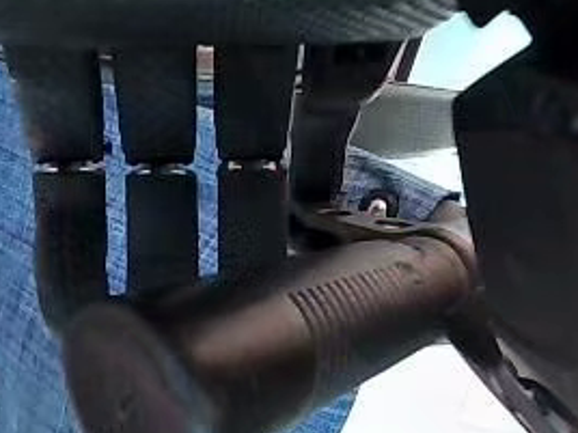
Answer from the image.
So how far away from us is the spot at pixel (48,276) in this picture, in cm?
11.9 cm
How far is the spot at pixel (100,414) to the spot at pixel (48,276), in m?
0.041 m
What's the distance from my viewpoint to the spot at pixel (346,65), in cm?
12.6 cm
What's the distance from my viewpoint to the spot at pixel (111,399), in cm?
8.5 cm
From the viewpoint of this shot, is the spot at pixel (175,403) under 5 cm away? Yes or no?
no
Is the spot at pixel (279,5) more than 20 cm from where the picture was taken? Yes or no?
no
